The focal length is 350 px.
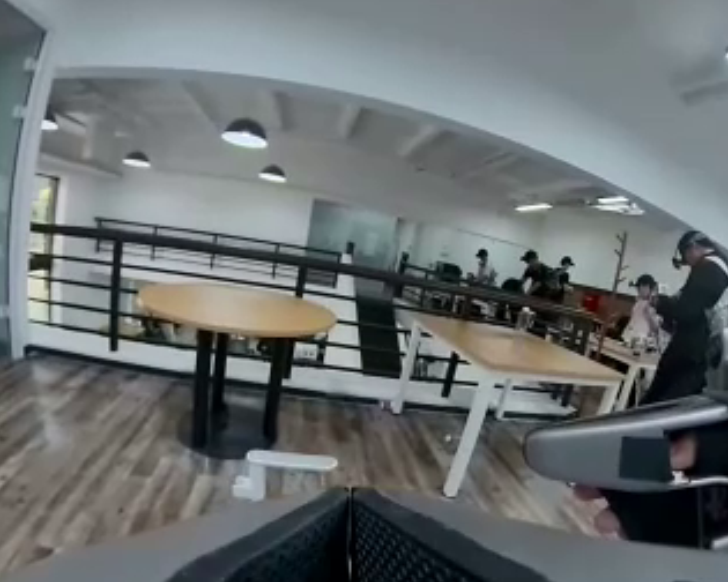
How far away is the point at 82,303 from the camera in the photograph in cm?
237.2

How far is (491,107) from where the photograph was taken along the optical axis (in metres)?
2.40

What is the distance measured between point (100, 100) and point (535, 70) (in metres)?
5.98

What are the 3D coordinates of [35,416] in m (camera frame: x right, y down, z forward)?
(-1.738, 0.643, 1.340)

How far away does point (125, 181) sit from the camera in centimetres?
595.9

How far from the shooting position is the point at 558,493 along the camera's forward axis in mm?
1733

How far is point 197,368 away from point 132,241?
1329 mm

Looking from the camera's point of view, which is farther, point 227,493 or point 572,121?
point 572,121

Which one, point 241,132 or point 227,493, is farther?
point 241,132

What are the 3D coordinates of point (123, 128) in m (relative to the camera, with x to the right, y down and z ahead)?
(-3.996, -2.821, 4.893)

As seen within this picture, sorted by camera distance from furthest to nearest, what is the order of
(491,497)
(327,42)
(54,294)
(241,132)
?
(241,132) > (54,294) > (327,42) > (491,497)

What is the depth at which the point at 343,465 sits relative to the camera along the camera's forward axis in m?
1.69

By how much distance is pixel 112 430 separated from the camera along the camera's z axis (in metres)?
1.46

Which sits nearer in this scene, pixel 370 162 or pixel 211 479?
pixel 211 479

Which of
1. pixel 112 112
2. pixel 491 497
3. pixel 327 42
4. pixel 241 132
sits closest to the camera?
pixel 491 497

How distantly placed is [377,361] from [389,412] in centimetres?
90.1

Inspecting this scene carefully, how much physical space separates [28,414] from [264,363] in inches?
65.89

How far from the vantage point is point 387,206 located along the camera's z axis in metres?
6.90

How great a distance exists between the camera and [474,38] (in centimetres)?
230.4

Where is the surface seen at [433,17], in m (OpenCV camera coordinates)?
(0.526, -2.040, 2.232)

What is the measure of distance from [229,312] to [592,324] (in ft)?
10.50

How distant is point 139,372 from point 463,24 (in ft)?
11.47

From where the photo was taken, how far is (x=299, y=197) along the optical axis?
22.076 ft
